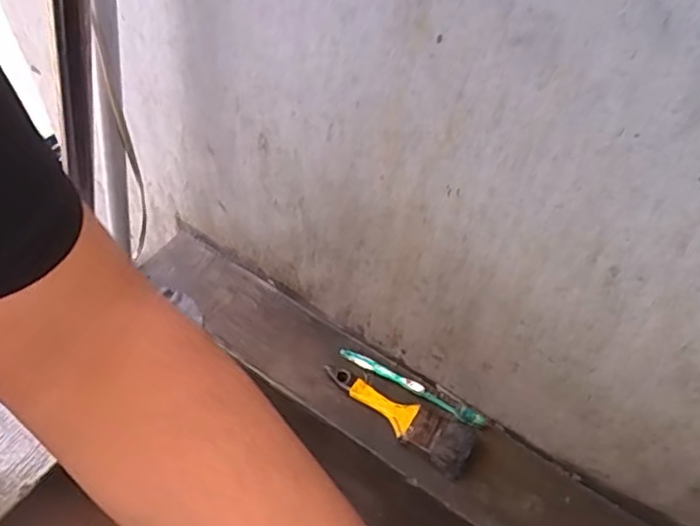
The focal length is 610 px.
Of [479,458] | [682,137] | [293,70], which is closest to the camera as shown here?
[682,137]

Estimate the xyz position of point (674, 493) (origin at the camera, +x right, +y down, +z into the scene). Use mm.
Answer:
(308, 218, 580)

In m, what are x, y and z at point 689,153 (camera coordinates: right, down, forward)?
(0.203, -0.065, 0.365)

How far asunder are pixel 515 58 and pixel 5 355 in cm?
33.0

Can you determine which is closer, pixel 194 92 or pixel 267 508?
pixel 267 508

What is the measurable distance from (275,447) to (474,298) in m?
0.327

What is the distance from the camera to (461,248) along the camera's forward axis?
1.750 ft

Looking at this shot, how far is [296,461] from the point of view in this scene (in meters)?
0.293

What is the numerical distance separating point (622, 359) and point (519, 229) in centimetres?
14.3

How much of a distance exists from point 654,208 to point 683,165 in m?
0.039

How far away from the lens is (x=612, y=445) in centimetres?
59.0

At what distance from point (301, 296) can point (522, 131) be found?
0.412 meters

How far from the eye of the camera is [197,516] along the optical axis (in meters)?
0.273

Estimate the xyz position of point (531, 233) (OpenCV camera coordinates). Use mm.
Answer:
(143, -23, 481)

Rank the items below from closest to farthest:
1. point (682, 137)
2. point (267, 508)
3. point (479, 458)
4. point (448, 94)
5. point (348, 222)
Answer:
1. point (267, 508)
2. point (682, 137)
3. point (448, 94)
4. point (348, 222)
5. point (479, 458)

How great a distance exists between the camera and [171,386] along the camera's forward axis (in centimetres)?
27.9

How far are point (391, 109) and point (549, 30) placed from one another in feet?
0.466

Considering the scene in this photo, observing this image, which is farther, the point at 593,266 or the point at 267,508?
the point at 593,266

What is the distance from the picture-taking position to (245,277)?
0.808m

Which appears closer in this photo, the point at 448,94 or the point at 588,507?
the point at 448,94

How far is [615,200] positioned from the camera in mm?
417

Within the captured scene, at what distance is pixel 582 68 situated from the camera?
1.203ft

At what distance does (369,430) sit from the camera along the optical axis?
69.7 cm
